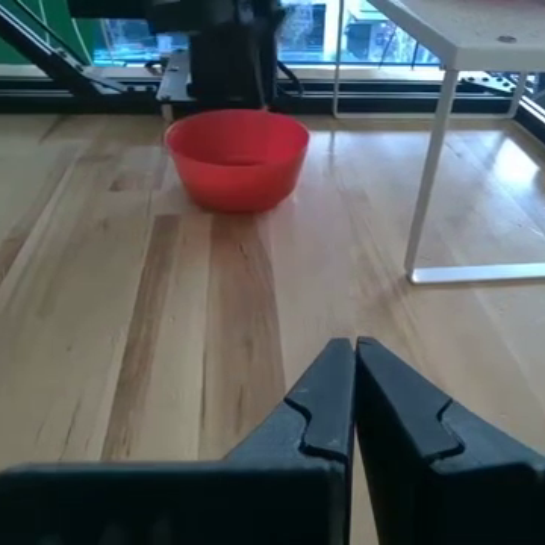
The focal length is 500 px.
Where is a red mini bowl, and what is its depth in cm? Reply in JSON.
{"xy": [238, 149], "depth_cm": 44.0}
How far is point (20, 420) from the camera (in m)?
0.237
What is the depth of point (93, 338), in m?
0.283
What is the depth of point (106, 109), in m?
0.550
